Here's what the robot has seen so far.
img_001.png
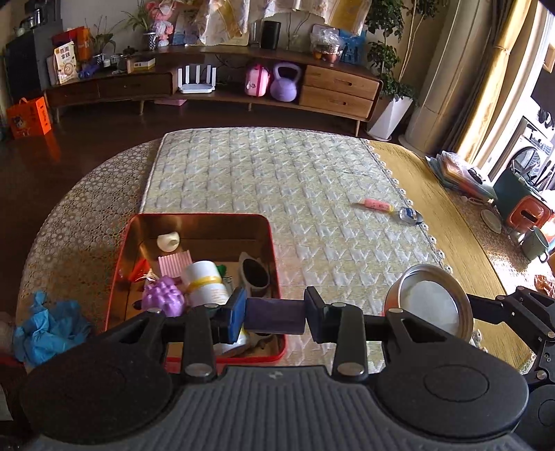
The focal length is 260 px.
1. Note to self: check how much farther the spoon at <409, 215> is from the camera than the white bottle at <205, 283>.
Around 0.19 meters, I think.
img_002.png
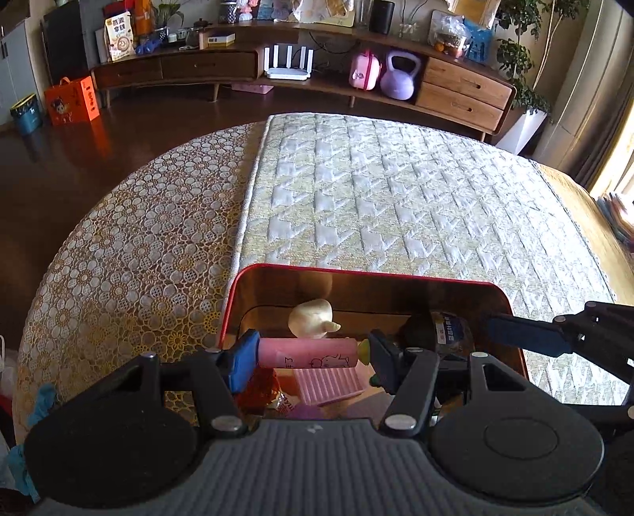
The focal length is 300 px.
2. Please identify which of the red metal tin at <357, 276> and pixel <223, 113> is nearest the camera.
Should be the red metal tin at <357, 276>.
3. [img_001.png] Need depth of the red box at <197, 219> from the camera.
Estimated at 0.32 meters.
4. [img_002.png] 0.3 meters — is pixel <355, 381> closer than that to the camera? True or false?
true
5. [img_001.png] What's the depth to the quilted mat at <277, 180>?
Roughly 0.48 meters.
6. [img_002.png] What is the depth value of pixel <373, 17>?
Depth: 1.15 meters.
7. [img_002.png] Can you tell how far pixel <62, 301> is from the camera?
0.20 meters.
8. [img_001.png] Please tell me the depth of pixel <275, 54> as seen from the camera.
That's 1.37 meters.
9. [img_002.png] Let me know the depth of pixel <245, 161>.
Somewhere near 0.34 meters.
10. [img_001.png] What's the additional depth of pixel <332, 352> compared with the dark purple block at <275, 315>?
Roughly 0.15 meters farther from the camera.
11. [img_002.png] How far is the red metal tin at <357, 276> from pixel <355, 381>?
~0.07 meters
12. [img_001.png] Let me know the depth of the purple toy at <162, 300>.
Approximately 0.24 meters.
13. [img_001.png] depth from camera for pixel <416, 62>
Maybe 1.36 meters.
